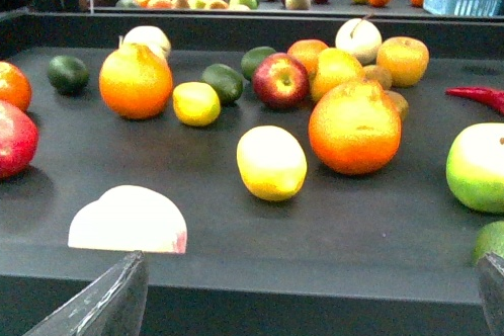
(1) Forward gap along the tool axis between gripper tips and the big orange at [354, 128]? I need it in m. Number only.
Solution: 0.295
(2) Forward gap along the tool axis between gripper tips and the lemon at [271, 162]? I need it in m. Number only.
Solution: 0.249
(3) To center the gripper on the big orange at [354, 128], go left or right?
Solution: right
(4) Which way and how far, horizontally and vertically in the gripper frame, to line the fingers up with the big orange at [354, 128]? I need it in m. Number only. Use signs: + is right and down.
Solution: 0.069, 0.088
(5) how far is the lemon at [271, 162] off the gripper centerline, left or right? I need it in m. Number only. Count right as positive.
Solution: -0.013
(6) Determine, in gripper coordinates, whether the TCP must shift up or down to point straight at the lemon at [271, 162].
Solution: down
